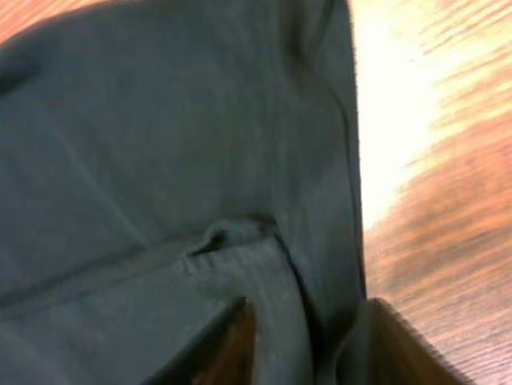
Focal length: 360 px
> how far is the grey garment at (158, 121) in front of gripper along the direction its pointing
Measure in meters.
It's 0.105 meters.
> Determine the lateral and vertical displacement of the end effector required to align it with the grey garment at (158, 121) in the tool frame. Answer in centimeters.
Move the gripper 7.6 centimeters to the left and 2.6 centimeters up.
